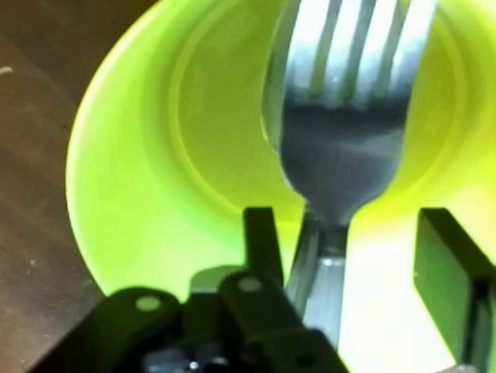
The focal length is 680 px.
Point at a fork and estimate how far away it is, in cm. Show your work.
Pixel: (355, 54)
Endpoints: (282, 101), (403, 130)
Apparent size = √((403 - 282)² + (130 - 101)²) = 124 px
True size ≈ 3.0 cm
Depth = focal length × true size / apparent size = 680 × 3.0 / 124 = 16.5 cm
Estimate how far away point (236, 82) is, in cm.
18.8
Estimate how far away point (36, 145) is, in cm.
20.1
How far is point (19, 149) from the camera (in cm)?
20.2
